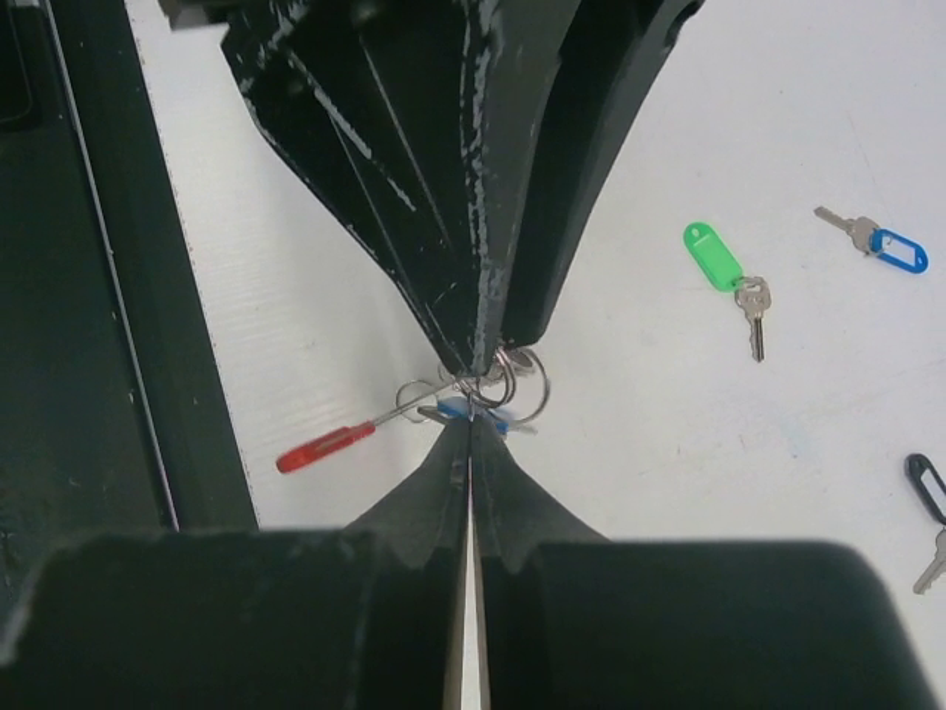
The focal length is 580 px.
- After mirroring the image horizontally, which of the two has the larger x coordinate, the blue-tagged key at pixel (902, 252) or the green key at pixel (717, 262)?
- the green key
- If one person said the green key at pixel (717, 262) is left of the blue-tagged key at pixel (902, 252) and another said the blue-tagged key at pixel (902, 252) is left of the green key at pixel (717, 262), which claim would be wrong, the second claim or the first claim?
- the second claim
